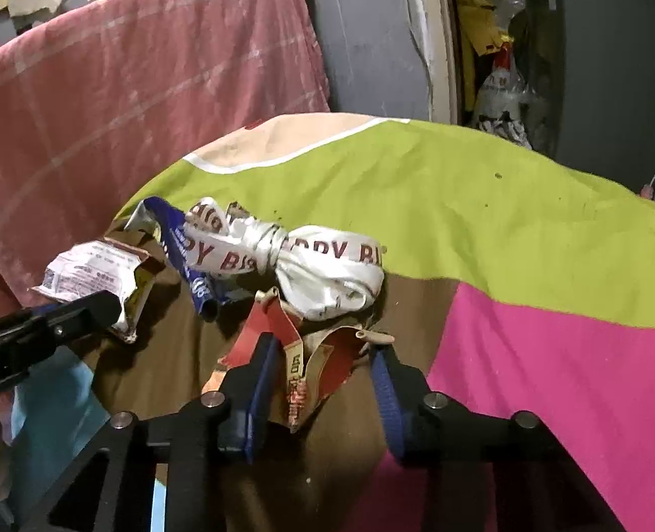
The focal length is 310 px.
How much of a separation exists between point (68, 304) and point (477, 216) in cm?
23.2

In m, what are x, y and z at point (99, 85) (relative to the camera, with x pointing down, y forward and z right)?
(-0.175, 0.202, -0.220)

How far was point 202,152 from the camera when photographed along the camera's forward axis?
0.265 metres

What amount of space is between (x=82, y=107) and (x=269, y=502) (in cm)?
33.6

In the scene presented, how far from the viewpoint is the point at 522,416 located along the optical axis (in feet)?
0.215

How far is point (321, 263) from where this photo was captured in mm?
132

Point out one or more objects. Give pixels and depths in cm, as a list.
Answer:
- multicoloured cloth [525,227]: 15.6 cm
- blue wrapper [176,237]: 15.6 cm

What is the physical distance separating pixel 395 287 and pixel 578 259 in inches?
4.18

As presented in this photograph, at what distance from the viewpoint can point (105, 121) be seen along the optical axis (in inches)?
8.88

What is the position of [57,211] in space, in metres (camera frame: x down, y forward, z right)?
(-0.051, 0.210, -0.259)

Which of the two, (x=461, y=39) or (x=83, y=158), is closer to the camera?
(x=83, y=158)

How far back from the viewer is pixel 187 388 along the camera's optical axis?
0.412ft

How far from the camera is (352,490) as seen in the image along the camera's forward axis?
3.46 inches

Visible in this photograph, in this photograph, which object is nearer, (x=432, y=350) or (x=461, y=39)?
(x=432, y=350)

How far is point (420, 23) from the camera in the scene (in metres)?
0.438

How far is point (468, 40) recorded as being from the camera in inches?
40.04

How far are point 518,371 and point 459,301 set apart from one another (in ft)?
0.142
